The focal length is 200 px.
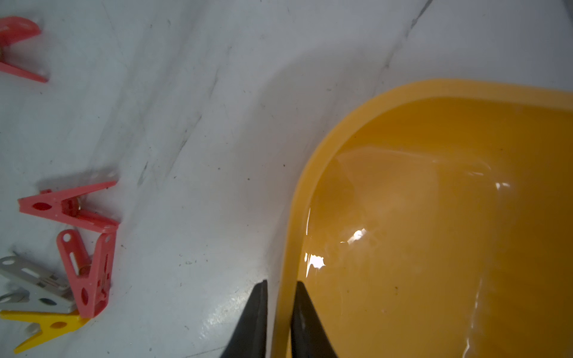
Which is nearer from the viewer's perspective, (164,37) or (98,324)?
(164,37)

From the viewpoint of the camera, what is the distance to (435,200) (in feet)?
0.404

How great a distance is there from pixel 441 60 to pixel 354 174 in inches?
3.42

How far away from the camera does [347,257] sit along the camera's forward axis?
0.413 feet

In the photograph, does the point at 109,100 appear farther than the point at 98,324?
No

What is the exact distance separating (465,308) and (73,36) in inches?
11.56

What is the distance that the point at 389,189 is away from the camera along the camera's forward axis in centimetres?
12.2

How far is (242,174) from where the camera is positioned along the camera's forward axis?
0.131 metres

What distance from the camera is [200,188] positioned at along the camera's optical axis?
132mm

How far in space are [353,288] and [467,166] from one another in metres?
0.098

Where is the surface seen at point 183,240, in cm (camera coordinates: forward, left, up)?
(13.7, 6.7, -3.9)

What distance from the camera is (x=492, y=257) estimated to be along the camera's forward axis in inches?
4.98

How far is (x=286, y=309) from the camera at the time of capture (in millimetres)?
71

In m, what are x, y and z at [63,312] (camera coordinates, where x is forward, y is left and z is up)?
(0.132, 0.144, -0.082)

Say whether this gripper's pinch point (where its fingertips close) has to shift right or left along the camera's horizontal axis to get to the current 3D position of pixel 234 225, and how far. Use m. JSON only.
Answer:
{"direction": "left", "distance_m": 0.032}

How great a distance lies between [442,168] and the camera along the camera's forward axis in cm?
12.1

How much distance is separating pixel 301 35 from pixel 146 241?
160 millimetres

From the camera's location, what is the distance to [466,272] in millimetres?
129

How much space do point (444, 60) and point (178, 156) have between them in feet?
0.580

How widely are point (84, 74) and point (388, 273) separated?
0.729ft

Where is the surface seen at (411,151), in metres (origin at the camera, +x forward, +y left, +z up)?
(0.119, -0.078, 0.015)

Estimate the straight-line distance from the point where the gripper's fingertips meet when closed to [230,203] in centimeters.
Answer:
6.2

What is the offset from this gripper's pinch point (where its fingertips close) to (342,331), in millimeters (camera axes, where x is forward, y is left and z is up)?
(36, -40, -43)

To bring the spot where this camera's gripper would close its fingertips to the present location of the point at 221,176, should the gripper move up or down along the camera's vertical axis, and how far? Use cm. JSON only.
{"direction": "up", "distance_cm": 5.2}
